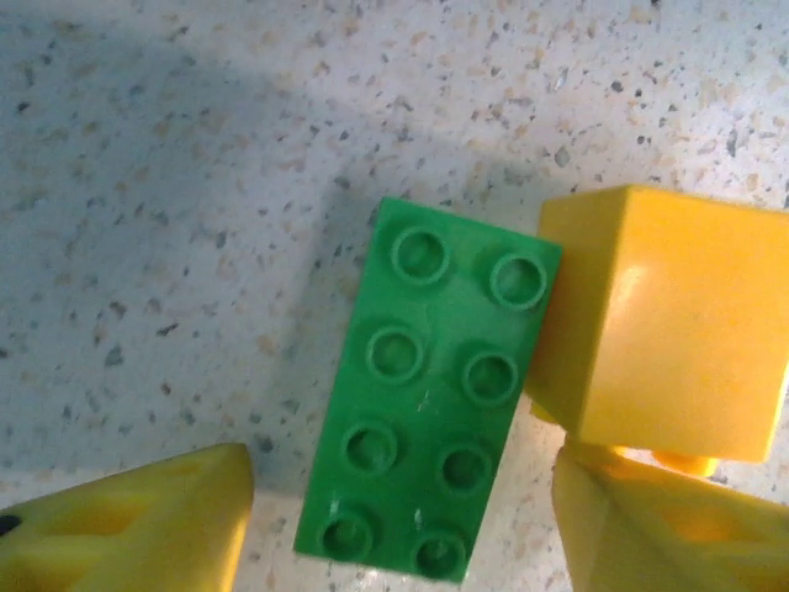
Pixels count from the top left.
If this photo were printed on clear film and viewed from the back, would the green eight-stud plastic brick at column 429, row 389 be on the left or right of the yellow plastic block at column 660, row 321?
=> right
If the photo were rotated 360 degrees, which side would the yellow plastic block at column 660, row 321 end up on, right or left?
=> right
